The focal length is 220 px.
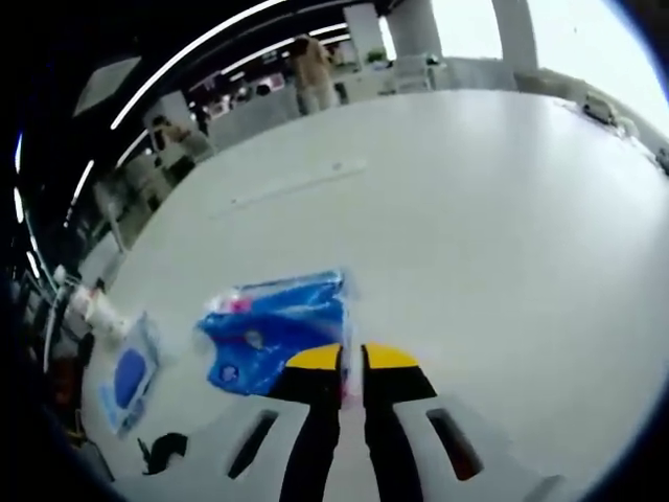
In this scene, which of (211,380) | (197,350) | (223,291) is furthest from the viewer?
(223,291)

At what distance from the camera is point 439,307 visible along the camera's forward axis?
15.0 cm

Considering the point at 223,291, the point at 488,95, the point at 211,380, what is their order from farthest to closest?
the point at 488,95
the point at 223,291
the point at 211,380

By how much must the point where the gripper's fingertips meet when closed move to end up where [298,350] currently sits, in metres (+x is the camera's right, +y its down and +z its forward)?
(-0.044, 0.022, 0.020)

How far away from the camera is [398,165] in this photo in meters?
0.302

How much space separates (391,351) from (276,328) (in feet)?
0.314

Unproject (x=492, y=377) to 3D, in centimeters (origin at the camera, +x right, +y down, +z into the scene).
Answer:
(9.7, 8.6, 10.1)

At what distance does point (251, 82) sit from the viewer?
232.8 cm

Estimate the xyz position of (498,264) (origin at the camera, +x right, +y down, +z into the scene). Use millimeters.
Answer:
(131, 16, 156)

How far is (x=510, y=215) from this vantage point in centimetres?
18.4

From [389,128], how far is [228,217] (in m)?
0.372

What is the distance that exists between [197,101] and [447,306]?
3.917m

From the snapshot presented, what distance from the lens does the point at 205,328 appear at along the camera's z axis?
14.8 centimetres

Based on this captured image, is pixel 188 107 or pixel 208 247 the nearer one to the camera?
pixel 208 247

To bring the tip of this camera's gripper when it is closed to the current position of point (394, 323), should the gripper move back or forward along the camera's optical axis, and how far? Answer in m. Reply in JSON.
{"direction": "forward", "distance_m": 0.025}

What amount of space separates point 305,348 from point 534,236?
23.0 centimetres

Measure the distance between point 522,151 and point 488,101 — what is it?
0.418 m

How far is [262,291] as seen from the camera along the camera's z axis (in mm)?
207

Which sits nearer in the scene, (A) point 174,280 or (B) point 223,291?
(B) point 223,291

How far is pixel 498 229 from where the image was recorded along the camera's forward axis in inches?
7.04

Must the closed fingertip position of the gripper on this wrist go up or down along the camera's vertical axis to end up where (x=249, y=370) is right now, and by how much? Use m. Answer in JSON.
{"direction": "down", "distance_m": 0.044}

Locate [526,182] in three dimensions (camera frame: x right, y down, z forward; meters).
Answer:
(0.240, -0.083, 0.210)

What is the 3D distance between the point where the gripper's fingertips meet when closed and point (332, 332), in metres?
0.020

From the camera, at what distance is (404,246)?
20.0 centimetres

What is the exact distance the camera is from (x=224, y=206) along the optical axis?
381mm

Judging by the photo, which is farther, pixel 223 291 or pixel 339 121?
pixel 339 121

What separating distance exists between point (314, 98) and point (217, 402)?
8.589 ft
